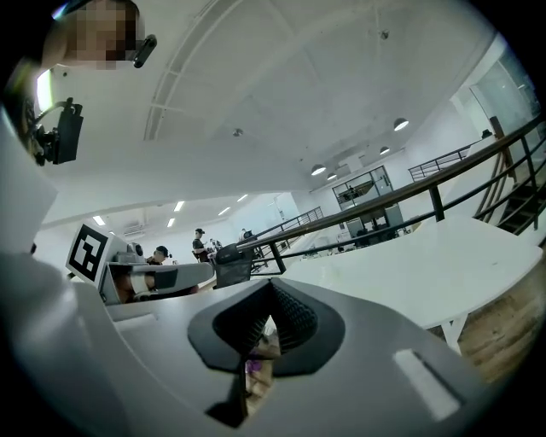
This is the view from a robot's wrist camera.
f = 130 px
measured depth of point (x=321, y=101):
2.65 meters
point (x=201, y=105) z-depth:
1.79 meters
point (x=235, y=255) depth (from camera):
1.23 meters
point (x=183, y=195) depth value:
2.17 meters
